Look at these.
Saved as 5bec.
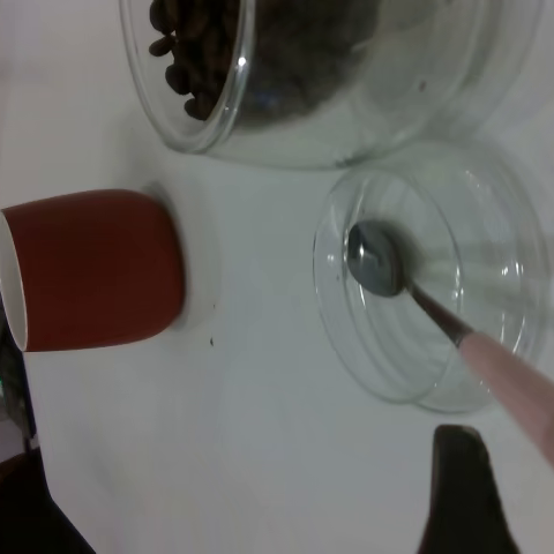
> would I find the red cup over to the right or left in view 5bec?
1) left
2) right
1)
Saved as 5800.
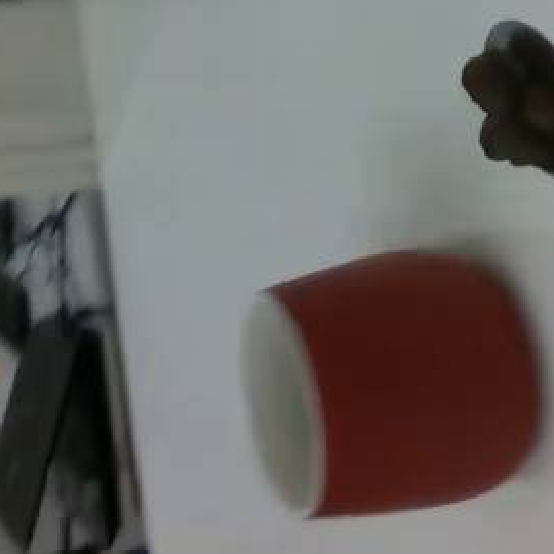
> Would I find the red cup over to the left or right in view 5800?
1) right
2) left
1)
